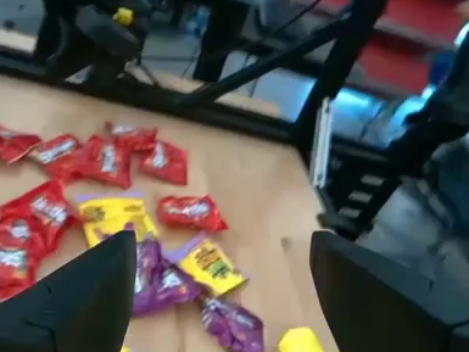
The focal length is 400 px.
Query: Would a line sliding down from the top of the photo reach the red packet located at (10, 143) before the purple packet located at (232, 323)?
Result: yes
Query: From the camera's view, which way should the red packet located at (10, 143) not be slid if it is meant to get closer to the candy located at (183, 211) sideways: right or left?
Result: left
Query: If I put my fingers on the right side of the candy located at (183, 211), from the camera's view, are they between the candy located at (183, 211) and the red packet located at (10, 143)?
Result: no
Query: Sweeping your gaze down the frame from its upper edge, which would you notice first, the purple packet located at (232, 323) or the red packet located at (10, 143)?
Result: the red packet
